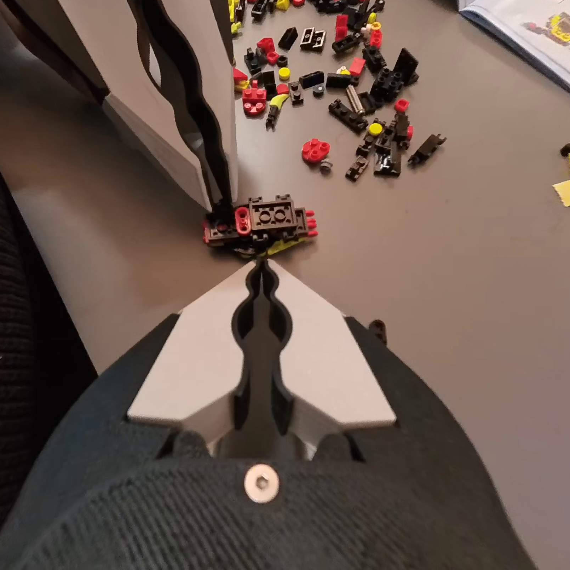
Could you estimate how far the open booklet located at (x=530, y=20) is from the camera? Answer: 220 millimeters
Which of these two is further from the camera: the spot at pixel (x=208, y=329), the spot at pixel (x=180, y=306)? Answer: the spot at pixel (x=180, y=306)
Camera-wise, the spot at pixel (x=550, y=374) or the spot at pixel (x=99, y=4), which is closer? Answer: the spot at pixel (x=99, y=4)
